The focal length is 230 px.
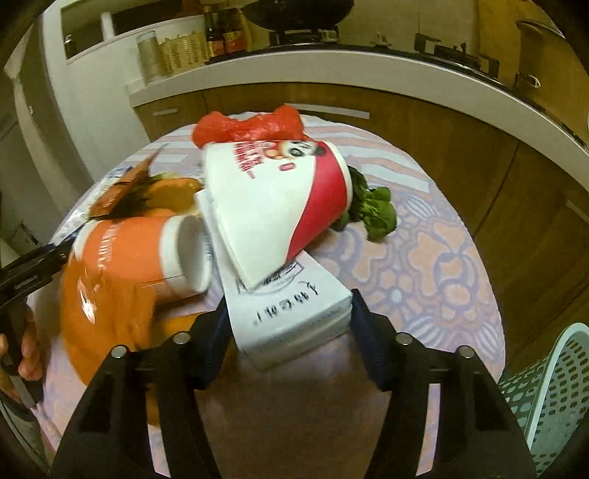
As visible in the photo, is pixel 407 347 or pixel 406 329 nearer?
pixel 407 347

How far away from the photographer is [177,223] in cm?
11.8

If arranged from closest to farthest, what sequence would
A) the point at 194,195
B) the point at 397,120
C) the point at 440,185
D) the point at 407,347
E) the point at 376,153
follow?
1. the point at 407,347
2. the point at 194,195
3. the point at 376,153
4. the point at 397,120
5. the point at 440,185

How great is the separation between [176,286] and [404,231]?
16.0 cm

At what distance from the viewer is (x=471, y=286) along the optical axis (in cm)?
12.3

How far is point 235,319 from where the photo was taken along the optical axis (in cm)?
9.3

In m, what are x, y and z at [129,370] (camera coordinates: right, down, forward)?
(-0.057, 0.045, 0.053)

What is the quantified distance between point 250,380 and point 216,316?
48mm

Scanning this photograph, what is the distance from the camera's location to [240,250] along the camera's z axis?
0.100m

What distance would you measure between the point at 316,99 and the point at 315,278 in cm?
30.6

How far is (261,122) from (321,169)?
0.120 metres

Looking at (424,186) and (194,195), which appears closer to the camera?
(194,195)

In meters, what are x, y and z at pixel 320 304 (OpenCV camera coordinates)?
(0.011, 0.028, 0.095)

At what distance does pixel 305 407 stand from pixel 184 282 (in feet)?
0.311

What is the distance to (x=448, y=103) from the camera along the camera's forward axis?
0.634ft

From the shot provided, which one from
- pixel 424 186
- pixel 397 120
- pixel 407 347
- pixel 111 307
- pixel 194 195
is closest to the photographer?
pixel 407 347

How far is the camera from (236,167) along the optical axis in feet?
0.350

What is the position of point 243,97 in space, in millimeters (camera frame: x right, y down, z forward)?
(-95, -268, 357)

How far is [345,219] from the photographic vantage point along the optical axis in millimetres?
155

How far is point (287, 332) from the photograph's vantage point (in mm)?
91

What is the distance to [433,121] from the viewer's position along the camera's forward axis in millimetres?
231

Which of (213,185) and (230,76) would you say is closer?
(213,185)

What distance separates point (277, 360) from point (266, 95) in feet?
1.282
